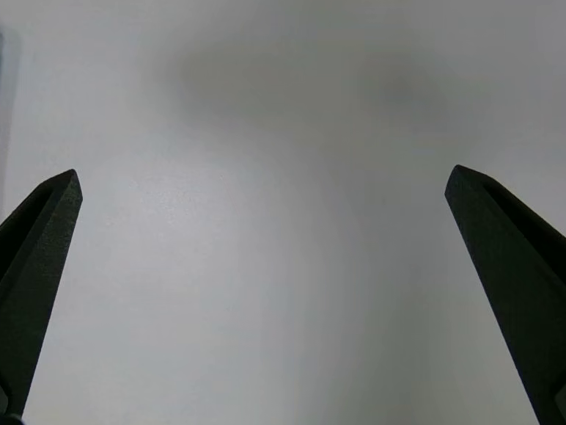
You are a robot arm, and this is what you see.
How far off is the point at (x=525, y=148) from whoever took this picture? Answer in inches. 10.5 in
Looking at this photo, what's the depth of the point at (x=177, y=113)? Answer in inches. 9.4 in
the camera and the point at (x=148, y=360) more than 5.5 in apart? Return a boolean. true
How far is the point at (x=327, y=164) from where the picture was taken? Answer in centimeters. 25.6 cm
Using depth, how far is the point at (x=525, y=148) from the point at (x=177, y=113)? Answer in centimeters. 18.4 cm
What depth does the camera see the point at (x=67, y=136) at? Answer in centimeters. 23.4 cm
